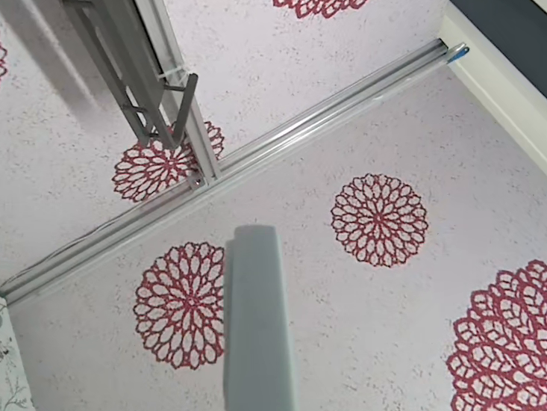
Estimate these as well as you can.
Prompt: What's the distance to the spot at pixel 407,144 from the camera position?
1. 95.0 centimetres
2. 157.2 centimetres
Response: 1

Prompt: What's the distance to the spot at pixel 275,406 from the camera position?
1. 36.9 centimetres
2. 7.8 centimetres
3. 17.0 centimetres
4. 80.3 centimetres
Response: 2

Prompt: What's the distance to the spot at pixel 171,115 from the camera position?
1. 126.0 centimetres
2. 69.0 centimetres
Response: 2

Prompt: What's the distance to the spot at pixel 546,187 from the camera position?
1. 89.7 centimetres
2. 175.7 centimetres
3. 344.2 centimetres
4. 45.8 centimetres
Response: 1

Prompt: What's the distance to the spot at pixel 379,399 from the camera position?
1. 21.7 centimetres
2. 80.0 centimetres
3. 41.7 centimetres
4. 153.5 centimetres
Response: 2

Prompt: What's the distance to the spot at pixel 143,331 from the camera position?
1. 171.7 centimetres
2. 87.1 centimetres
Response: 2

